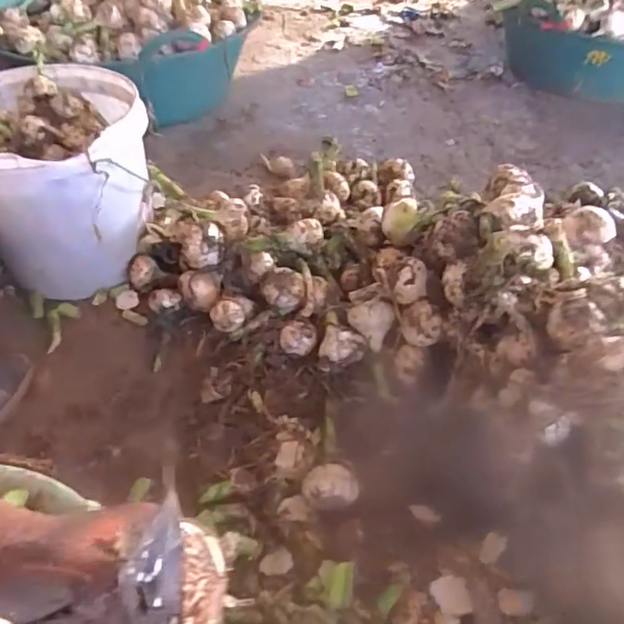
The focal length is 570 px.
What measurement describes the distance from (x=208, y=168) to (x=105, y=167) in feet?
1.227

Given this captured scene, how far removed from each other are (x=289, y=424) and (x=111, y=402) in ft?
0.695

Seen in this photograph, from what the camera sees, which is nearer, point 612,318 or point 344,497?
point 612,318

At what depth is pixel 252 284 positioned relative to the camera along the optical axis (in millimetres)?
765

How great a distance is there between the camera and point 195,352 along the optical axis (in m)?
0.755

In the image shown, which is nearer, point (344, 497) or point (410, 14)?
point (344, 497)

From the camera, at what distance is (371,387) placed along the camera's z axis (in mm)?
691

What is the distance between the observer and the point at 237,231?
2.537 ft

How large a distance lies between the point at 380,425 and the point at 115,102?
578 millimetres

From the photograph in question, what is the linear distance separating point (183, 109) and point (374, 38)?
0.643 metres

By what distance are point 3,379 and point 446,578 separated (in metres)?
0.521

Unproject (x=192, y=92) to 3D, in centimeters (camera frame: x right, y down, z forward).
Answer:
(-23.4, -43.2, 110.7)

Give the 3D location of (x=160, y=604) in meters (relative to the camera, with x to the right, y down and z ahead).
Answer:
(-0.068, 0.131, 0.270)

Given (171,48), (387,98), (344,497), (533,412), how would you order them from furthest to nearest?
(387,98), (171,48), (344,497), (533,412)

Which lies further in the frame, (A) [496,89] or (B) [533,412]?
(A) [496,89]

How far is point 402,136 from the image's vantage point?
1154 millimetres

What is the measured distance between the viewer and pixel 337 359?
2.272 feet

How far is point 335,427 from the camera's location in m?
0.673

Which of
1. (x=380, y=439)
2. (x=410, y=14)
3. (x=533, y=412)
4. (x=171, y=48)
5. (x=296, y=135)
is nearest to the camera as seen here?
(x=533, y=412)

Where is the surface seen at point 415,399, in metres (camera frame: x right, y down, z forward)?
(0.119, 0.098, 0.657)

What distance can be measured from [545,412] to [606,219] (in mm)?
313

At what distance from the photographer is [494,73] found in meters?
1.333

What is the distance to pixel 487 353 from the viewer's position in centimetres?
58.7
